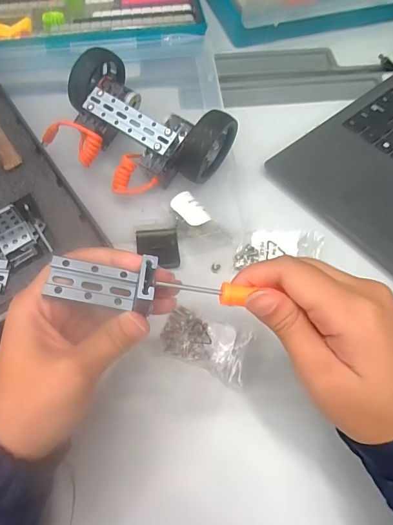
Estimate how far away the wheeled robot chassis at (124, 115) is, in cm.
36.5
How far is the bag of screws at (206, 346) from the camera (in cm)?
29.2
